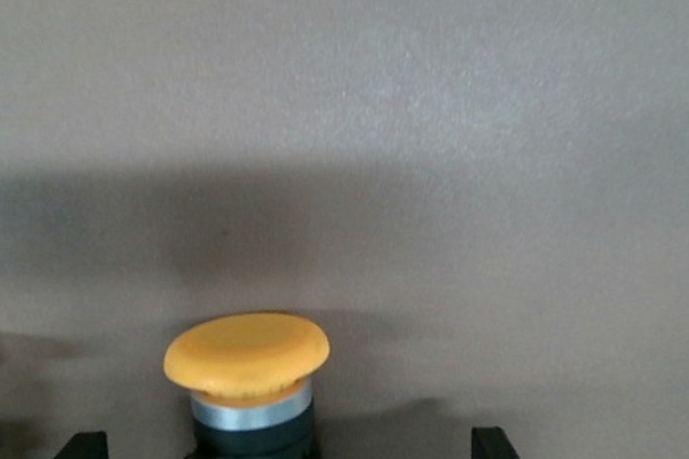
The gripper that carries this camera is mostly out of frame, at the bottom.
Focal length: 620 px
- Where is the yellow cap at pixel (237, 358) left-right relative to the gripper fingers, and how far?
- Left 0.011 metres.
- wrist cam: the yellow cap at pixel (237, 358) above or below the jaws' center line, how far
A) up 0.030 metres
B) down 0.030 metres
- A)
- For this image, determine the depth of the yellow cap at pixel (237, 358).
A) 0.033 metres
B) 0.068 metres
C) 0.289 metres
D) 0.140 metres
- D)
